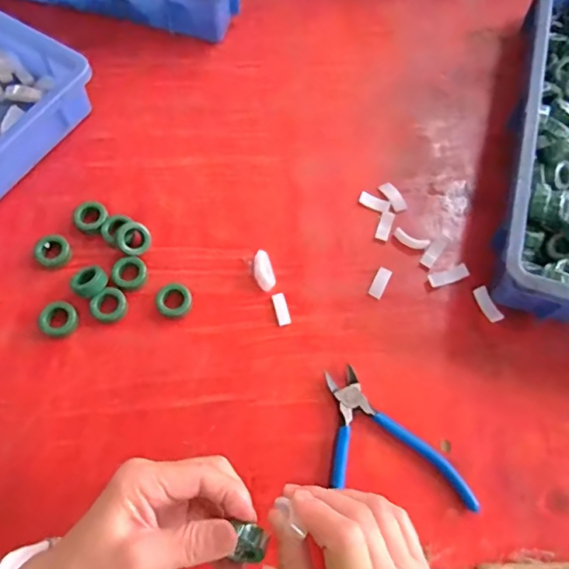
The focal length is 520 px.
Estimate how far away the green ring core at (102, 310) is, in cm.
46.0
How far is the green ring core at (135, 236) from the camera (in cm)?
48.1
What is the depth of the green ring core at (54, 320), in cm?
45.4
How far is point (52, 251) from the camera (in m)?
0.477
